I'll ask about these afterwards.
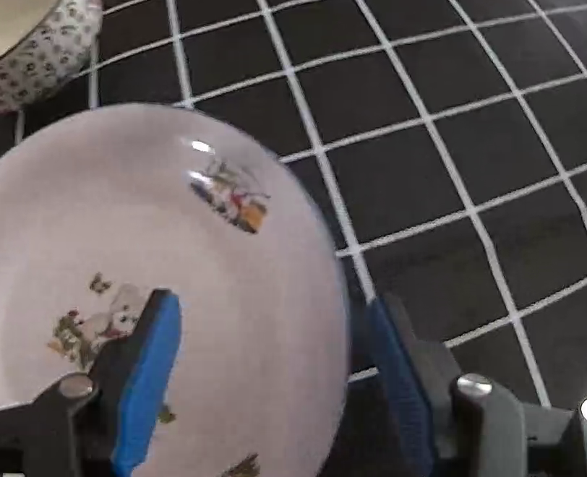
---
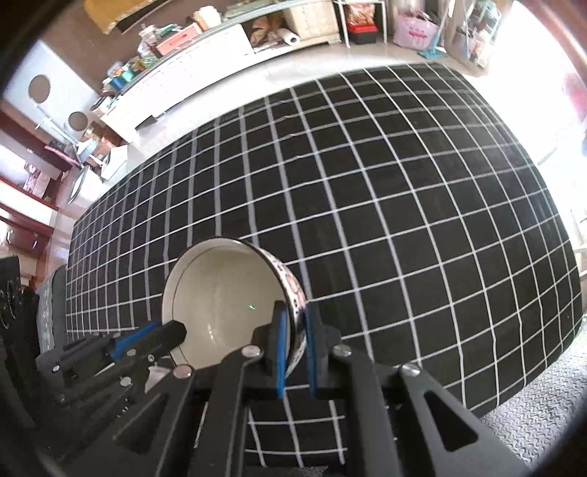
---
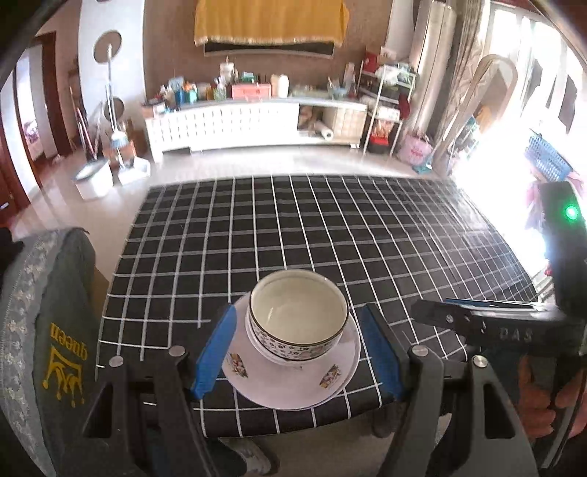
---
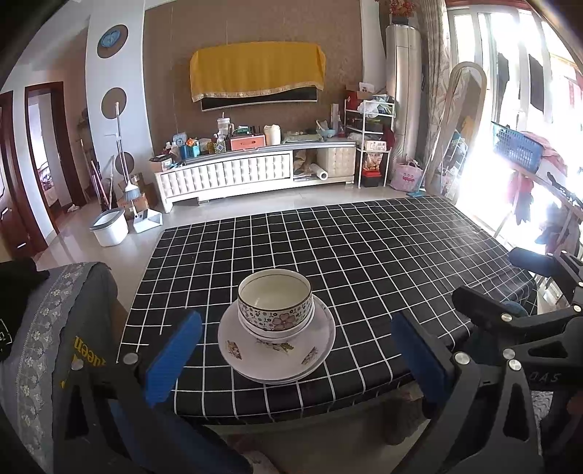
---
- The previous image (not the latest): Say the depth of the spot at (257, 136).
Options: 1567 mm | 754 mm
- 1567 mm
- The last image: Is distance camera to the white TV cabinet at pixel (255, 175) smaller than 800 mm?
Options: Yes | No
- No
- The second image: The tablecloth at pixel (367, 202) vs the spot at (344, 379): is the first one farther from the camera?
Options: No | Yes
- Yes
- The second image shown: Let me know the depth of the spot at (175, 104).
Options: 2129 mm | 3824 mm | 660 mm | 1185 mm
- 1185 mm
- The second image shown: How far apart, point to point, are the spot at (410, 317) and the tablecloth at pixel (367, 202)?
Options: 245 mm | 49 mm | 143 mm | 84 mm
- 143 mm
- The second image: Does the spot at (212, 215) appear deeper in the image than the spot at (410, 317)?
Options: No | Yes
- Yes
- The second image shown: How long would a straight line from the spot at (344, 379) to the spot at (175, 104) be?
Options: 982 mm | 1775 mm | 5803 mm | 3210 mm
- 1775 mm
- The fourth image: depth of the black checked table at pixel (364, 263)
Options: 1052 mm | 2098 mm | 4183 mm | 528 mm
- 528 mm
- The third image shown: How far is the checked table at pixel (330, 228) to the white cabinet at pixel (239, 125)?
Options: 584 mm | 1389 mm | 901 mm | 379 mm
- 1389 mm
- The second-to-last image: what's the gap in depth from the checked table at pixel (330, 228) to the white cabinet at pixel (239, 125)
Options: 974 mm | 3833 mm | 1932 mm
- 974 mm
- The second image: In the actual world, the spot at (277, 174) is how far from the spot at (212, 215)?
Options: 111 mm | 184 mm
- 111 mm
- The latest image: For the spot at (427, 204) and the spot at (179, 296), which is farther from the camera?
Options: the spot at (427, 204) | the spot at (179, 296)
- the spot at (427, 204)
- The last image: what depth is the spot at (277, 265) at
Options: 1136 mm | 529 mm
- 529 mm
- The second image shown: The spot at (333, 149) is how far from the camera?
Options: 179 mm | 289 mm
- 289 mm
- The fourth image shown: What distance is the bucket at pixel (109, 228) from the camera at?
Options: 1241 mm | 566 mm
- 1241 mm
